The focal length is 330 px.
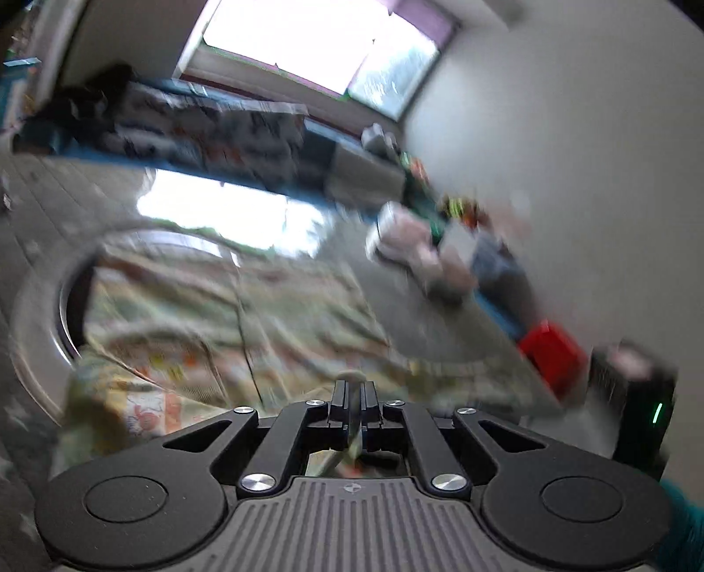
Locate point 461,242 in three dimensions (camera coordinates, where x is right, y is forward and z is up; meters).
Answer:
(0.212, 0.617, 0.133)

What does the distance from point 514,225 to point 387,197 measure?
879mm

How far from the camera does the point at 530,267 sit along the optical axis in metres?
1.79

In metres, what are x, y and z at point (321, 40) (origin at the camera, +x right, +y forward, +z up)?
(-0.280, 2.077, 2.288)

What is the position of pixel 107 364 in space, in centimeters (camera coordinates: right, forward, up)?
(-18.3, 18.9, -4.1)

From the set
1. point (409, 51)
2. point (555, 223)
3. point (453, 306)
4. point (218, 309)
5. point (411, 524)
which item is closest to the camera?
point (411, 524)

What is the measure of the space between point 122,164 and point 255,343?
4.585 feet

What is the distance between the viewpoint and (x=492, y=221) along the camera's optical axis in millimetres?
2034

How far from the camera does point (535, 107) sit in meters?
1.72

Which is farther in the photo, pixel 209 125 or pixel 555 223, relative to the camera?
pixel 555 223

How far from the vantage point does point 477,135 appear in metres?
2.15

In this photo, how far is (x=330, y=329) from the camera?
13.91 inches

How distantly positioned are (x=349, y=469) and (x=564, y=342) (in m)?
1.46

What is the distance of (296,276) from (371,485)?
1.207 feet

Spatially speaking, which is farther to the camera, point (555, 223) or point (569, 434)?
point (555, 223)

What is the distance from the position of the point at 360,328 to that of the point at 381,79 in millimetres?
3066

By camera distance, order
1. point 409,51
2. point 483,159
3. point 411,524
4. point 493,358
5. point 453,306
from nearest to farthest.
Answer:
point 411,524, point 493,358, point 453,306, point 483,159, point 409,51

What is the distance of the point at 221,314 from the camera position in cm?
29.9

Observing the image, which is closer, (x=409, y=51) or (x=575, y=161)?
(x=575, y=161)

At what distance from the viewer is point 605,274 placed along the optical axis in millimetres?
1388

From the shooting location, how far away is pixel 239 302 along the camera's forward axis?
1.059 ft

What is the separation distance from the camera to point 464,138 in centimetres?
224.6

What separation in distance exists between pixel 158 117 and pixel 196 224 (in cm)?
149.4
